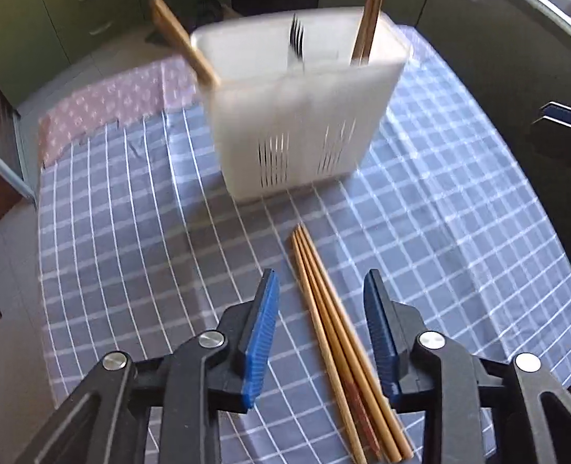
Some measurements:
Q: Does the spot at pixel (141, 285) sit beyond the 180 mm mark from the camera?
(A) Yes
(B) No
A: A
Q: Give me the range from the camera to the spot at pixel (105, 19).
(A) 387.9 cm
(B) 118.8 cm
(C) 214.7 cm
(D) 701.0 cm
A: B
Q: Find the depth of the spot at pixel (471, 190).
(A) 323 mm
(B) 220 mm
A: A
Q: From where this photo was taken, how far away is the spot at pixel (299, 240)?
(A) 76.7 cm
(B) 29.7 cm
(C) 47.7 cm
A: B
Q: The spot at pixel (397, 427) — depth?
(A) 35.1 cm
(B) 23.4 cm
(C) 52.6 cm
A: B
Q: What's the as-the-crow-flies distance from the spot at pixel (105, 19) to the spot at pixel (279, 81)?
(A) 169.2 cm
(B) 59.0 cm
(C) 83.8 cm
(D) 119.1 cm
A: A
